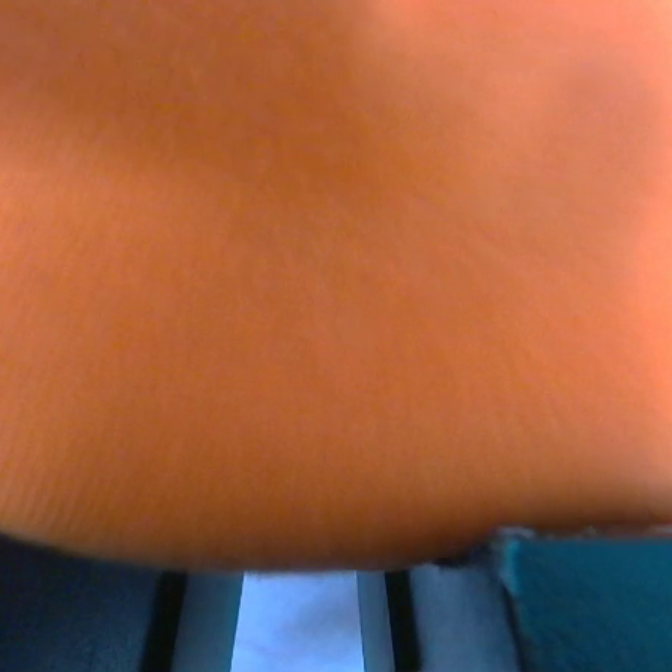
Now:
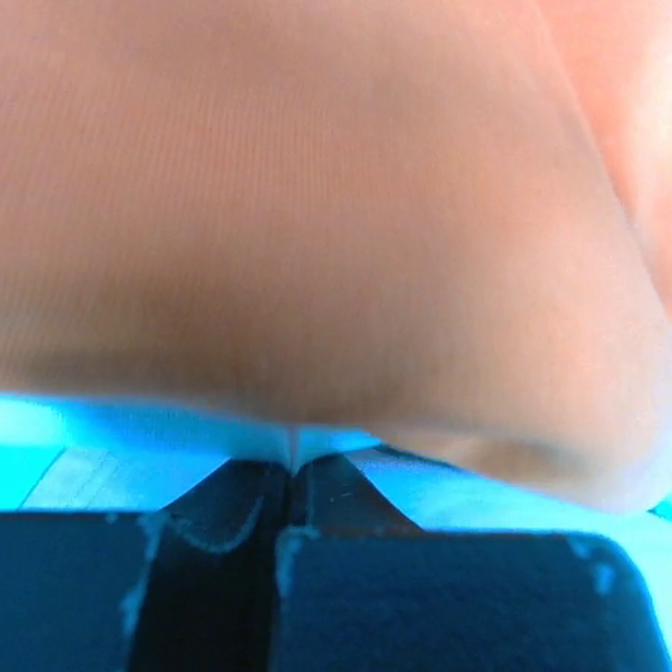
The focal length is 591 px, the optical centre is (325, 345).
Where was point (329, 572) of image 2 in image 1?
on the gripper
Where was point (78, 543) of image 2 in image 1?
on the gripper
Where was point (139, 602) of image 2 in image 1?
on the gripper
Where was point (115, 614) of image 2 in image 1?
on the gripper
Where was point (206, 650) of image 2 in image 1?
on the gripper
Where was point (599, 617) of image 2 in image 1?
on the gripper
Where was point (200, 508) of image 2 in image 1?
on the gripper
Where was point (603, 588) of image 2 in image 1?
on the gripper
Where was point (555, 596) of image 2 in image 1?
on the gripper
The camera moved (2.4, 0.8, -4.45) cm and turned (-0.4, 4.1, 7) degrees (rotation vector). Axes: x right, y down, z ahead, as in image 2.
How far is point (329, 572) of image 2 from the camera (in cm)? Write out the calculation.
Match in image 1: it moves with the camera, so can't triangulate
Depth ≈ 3.2 cm
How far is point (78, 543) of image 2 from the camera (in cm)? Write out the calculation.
Match in image 1: it moves with the camera, so can't triangulate
Depth ≈ 3.3 cm
